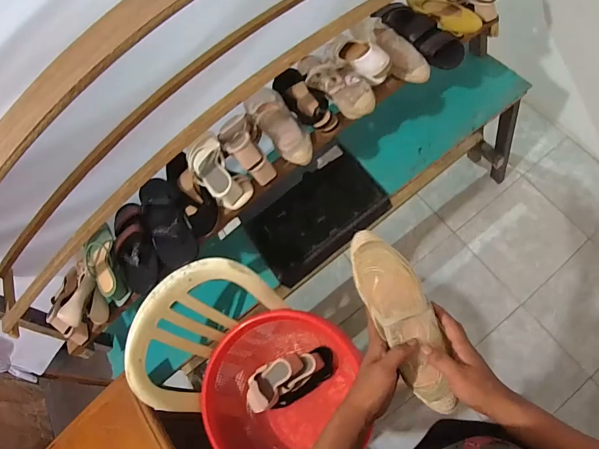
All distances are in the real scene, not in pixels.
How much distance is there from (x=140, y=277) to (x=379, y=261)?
60.8 centimetres

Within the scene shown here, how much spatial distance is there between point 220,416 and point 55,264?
0.575 meters

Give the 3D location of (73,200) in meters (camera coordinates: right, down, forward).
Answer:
(-1.068, -0.100, 1.679)

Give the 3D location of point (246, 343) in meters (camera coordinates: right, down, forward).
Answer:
(-0.157, 0.325, 1.091)

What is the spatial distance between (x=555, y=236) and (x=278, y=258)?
1.062 metres

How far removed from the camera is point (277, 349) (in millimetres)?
1164

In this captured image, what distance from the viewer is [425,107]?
1.113 metres

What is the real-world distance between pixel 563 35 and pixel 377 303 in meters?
1.361

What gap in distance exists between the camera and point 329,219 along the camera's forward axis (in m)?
1.066

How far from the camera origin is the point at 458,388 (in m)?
0.448

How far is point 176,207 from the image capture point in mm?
969

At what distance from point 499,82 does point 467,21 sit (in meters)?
0.271

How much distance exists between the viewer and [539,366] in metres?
1.201

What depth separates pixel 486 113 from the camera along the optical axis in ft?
3.416

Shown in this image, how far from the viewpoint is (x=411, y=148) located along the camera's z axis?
107.5 cm

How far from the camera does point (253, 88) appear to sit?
2.506 feet

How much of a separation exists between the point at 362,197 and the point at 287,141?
0.253 metres

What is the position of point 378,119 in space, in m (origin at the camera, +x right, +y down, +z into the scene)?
(0.227, -0.310, 1.162)
